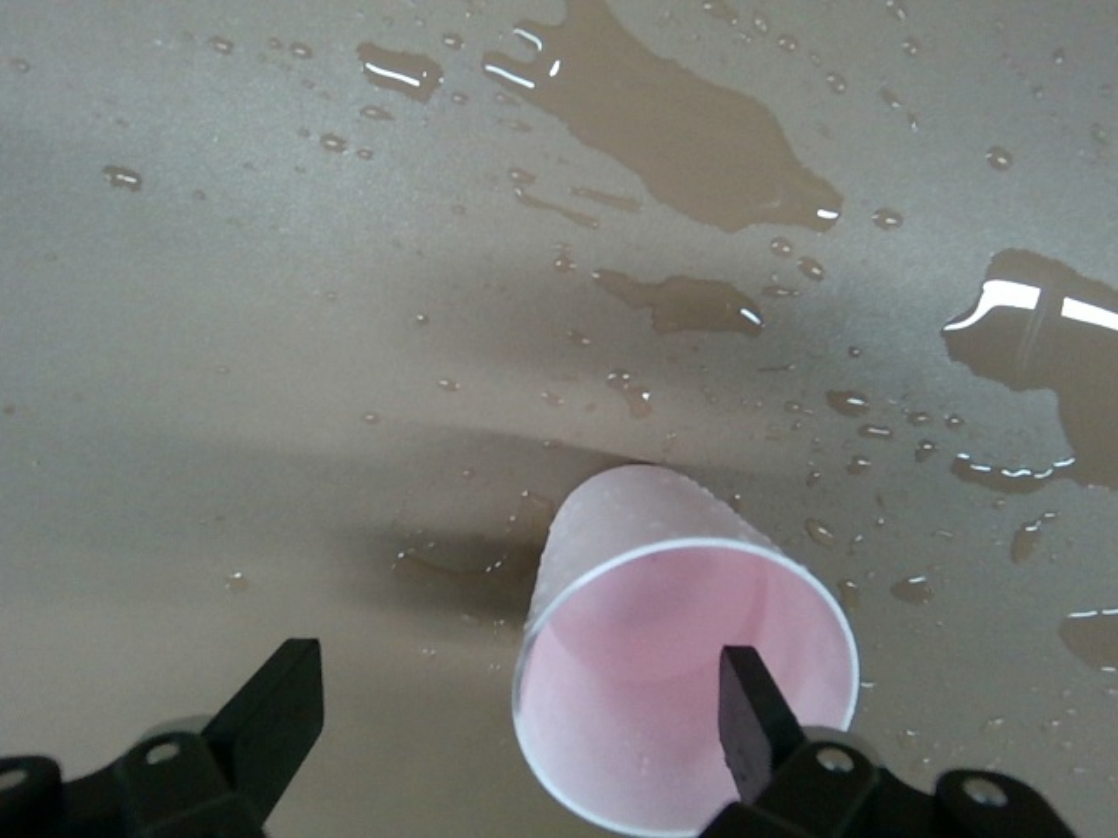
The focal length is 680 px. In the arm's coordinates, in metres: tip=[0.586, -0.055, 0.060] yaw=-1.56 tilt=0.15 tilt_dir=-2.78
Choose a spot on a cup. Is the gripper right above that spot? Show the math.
Cup: at (654, 580)
Spot straight below the gripper: (522, 682)
Offset right in the picture ≈ 0.044 m
Offset up in the picture ≈ -0.006 m (measured parallel to the ground, though from here the point appears above the landing spot)
Picture right, in the arm's axes = (cos(yaw), sin(yaw)) = (cos(-1.56), sin(-1.56)) = (0.011, -1.000)
Picture up, in the arm's axes = (-sin(yaw), cos(yaw)) = (1.000, 0.011)
Move = offset right × picture right + offset up × picture up = 0.044 × (0.011, -1.000) + (-0.006) × (1.000, 0.011) = (-0.006, -0.044) m
Target = tip + move = (0.586, -0.055) + (-0.006, -0.044) = (0.580, -0.099) m
Distance to move = √((-0.006)² + (-0.044)²) = 0.044 m
Lined up (within 0.02 m)? 0.044 ≥ 0.02, so no
